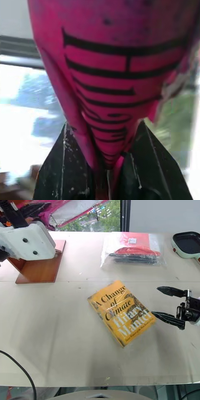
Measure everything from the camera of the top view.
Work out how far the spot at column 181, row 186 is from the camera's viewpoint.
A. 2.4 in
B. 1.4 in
A. 2.4 in
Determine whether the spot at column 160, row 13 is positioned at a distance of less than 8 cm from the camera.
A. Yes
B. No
A. Yes
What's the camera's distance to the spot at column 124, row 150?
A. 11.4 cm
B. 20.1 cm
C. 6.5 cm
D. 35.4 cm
C. 6.5 cm
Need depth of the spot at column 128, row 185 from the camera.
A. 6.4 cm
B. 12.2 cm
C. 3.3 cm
A. 6.4 cm
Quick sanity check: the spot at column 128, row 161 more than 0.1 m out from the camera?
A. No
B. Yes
A. No
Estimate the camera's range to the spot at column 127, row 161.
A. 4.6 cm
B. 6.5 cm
B. 6.5 cm
